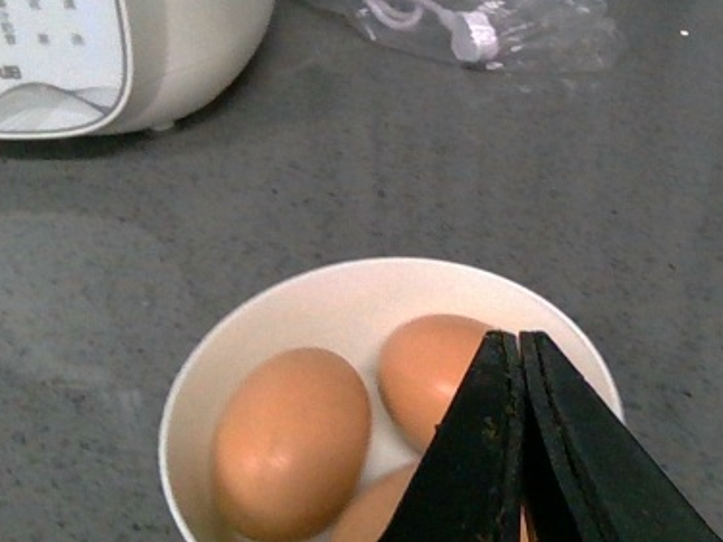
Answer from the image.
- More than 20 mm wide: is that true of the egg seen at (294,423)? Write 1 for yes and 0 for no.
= 1
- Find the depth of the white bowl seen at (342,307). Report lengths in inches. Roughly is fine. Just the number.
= 9
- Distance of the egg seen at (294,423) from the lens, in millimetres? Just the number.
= 194
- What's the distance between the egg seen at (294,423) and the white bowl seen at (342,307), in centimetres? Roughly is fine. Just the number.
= 5
